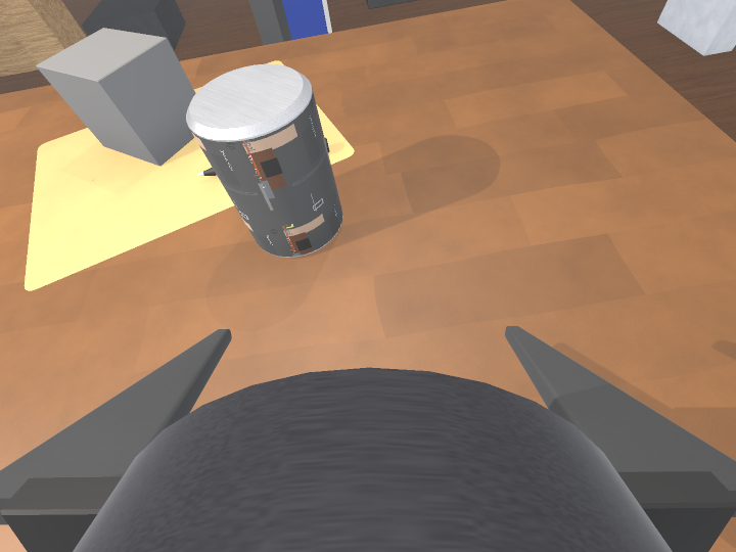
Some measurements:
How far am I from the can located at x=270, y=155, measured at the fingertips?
13.1 centimetres.

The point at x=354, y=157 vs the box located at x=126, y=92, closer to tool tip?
The point at x=354, y=157.

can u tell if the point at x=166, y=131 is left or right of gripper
Left.

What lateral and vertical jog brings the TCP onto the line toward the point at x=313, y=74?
6.4 centimetres to the left and 10.3 centimetres up.

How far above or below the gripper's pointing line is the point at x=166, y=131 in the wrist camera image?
4.5 centimetres up.

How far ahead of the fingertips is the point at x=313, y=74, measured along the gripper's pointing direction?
40.0 centimetres.

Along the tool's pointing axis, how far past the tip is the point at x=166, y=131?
28.7 centimetres.

